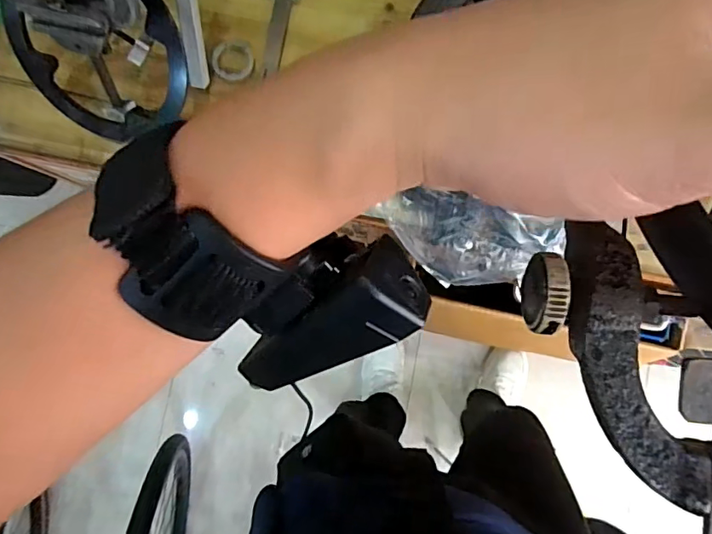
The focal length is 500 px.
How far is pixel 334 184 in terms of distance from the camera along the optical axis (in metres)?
0.120

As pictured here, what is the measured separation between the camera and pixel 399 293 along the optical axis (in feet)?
0.531

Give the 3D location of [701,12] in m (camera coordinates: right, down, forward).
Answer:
(0.063, -0.047, 0.087)

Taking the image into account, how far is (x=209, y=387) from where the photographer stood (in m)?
1.286

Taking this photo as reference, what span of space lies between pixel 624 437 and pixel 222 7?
1.828 feet

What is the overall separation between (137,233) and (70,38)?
417 mm

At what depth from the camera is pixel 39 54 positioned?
1.626 ft

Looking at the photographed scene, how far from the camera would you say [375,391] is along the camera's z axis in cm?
120.1

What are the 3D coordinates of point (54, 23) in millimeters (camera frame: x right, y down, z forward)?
(-248, -203, 418)

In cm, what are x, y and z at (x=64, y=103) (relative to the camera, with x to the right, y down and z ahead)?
(-30.1, -17.1, 52.5)

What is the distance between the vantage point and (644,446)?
0.164 meters

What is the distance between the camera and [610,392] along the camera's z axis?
0.164 meters

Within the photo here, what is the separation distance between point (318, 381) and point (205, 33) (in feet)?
3.402

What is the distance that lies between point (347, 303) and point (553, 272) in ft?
0.226

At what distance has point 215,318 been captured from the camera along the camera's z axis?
13.4cm

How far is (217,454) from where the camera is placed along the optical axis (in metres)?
1.293
